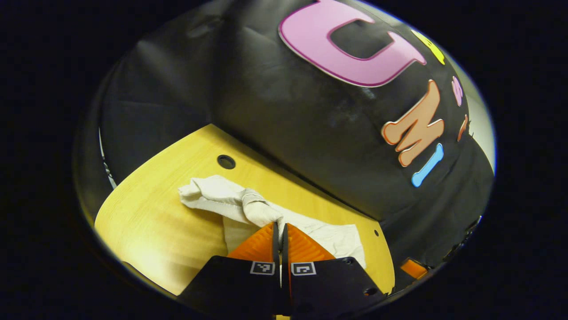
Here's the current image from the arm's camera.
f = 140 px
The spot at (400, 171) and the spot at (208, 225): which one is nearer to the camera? the spot at (208, 225)
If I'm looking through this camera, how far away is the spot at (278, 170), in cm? 46.3 cm
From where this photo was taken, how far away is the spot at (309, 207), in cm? 41.2 cm
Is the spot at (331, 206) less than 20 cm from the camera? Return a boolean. false
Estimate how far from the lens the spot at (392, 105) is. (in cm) 19.9 cm
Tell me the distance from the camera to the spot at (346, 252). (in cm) 27.0 cm
